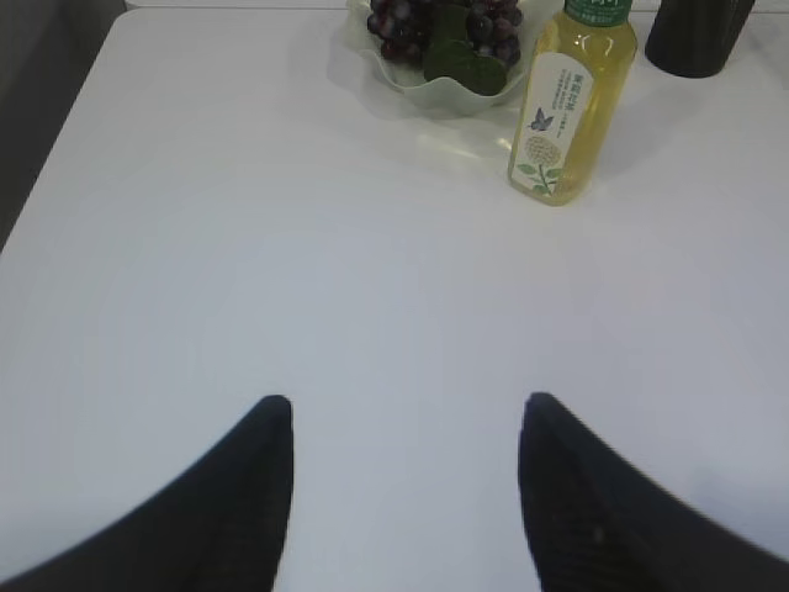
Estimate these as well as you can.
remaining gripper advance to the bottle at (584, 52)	292 mm
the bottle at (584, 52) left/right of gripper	right
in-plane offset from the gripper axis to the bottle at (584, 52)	right 110 mm, up 66 mm
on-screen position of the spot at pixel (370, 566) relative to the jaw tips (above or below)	below
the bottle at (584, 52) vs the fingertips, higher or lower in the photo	higher
